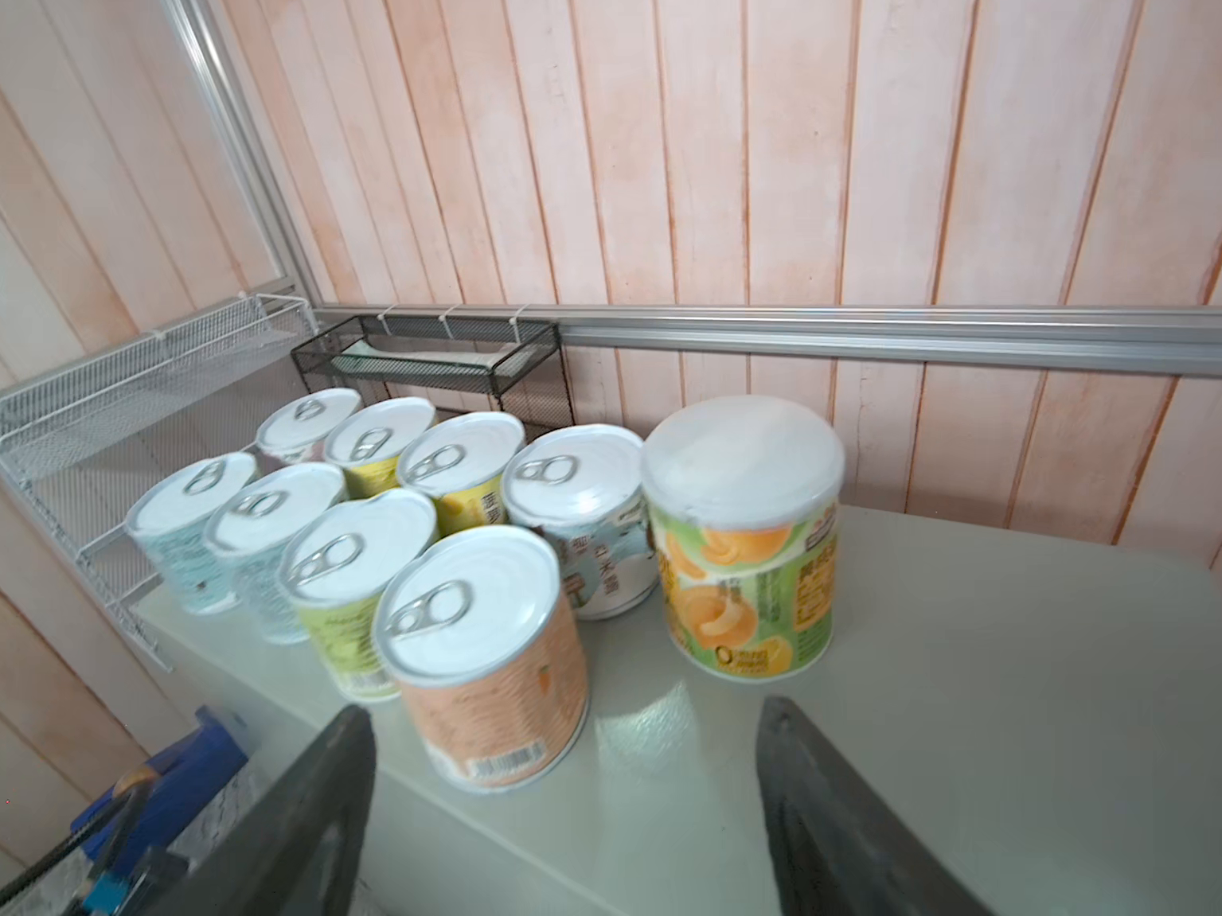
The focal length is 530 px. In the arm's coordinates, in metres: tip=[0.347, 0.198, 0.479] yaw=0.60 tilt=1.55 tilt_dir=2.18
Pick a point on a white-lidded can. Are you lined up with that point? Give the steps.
White-lidded can: at (478, 645)
Spot straight below the gripper: below the image
Error right in the image: about -0.039 m
Error up in the image: about 0.074 m
Image right, in the arm's axes = (cos(yaw), sin(yaw)) = (cos(0.60), sin(0.60)) = (0.825, 0.565)
Image up, in the arm's axes = (-sin(yaw), cos(yaw)) = (-0.565, 0.825)
Move = error right * image right + error up * image up = -0.039 * (0.825, 0.565) + 0.074 * (-0.565, 0.825) = (-0.074, 0.039) m
New position = tip + move = (0.347, 0.198) + (-0.074, 0.039) = (0.273, 0.237) m
Distance to move = sqrt((-0.074)^2 + 0.039^2) = 0.084 m
Lined up (within 0.02 m)? 0.084 >= 0.02, so no
